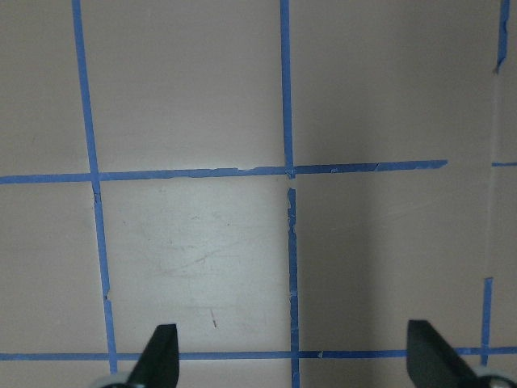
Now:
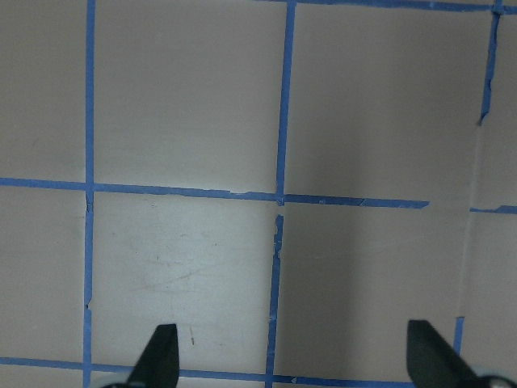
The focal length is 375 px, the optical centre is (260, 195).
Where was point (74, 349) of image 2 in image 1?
[98, 340]
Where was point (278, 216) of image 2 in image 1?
[289, 189]
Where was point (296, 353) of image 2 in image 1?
[320, 327]
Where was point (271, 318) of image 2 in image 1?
[292, 294]
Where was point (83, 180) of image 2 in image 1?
[88, 171]
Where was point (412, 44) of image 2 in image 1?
out of view
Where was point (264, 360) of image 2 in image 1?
[288, 337]
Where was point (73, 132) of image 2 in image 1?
[72, 122]
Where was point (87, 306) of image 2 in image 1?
[106, 297]
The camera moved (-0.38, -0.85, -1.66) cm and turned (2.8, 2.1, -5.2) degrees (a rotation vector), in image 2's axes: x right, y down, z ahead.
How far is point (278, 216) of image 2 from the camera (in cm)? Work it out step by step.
Match in image 1: (289, 189)
Lens distortion: small
With the camera's turn undone = (289, 189) rotated by (-2.8, -2.1, 5.2) degrees = (275, 209)
Shift in y = 209 - 216 = -7 px, too small to triangulate
Depth ≈ 47.1 cm
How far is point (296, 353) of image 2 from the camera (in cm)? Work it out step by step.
Match in image 1: (320, 327)
Lens distortion: small
With the camera's turn undone = (320, 327) rotated by (-2.8, -2.1, 5.2) degrees = (294, 352)
Shift in x = 294 - 296 = -2 px, too small to triangulate
Depth ≈ 48.8 cm
